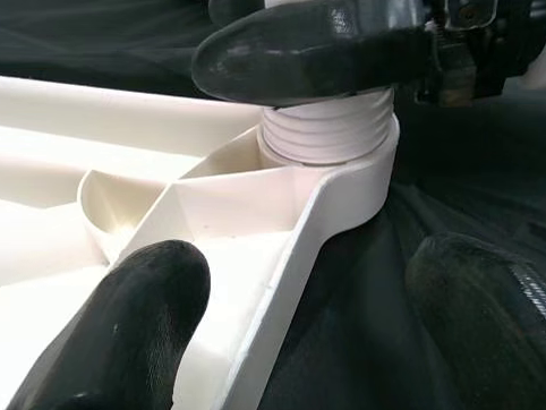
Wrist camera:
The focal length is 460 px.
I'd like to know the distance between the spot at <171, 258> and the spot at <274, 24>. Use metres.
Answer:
0.066 metres.
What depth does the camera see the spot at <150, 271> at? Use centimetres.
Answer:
8.0 centimetres.
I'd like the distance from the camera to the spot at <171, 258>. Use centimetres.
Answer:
8.8 centimetres.
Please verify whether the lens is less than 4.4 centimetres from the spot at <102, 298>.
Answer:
No.
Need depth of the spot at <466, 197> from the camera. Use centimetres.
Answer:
18.0 centimetres.
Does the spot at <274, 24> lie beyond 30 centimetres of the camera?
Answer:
No.
